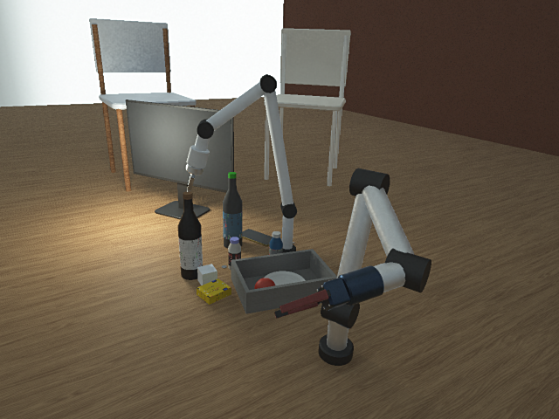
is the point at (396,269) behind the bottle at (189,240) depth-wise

no

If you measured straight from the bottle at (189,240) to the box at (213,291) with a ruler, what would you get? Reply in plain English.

~0.6 feet

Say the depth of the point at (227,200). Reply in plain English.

About 4.9 feet from the camera.

